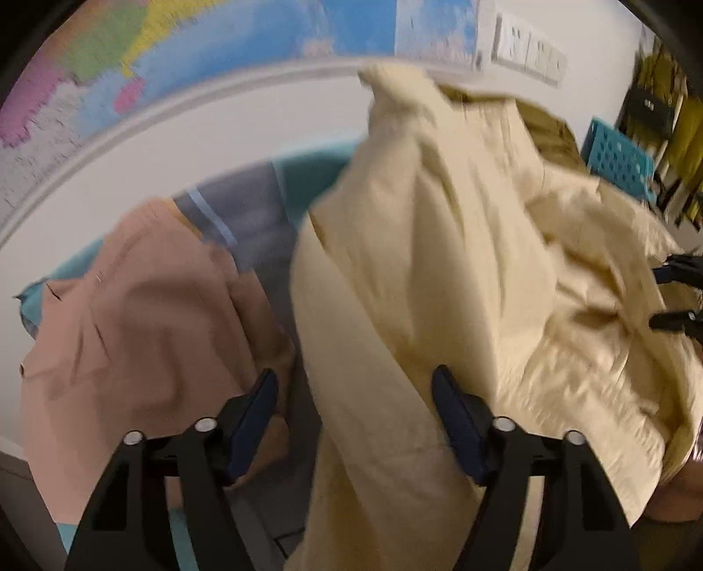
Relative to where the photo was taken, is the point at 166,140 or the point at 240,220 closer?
the point at 166,140

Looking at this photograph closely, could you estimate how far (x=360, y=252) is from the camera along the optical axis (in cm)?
10.6

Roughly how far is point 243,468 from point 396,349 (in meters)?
0.071

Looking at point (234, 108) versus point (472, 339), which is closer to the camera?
point (472, 339)

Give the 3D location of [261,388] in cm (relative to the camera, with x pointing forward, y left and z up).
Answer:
(9.5, 3.4, -3.3)

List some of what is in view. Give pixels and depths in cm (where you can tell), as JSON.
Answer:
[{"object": "large cream shirt", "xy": [462, 281], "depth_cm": 9.7}, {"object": "pink-tan garment", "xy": [140, 316]}, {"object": "teal crate", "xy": [615, 158]}, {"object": "map", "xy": [175, 57]}, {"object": "patterned bed cover", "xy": [246, 219], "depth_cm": 26.3}]

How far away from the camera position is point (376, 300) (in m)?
0.106

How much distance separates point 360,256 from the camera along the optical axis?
0.106 metres

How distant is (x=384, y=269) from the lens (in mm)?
106

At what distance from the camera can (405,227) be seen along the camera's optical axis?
0.106 meters

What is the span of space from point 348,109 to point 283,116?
7.4 centimetres

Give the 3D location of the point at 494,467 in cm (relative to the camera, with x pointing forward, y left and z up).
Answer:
(5.7, -3.9, -4.5)

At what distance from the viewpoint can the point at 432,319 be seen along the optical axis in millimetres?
102

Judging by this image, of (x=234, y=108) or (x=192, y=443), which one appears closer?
(x=192, y=443)

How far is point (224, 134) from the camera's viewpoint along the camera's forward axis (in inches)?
8.16

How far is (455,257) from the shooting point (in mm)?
99

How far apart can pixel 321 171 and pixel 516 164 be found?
0.658 feet

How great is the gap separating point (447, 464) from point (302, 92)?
0.306 meters
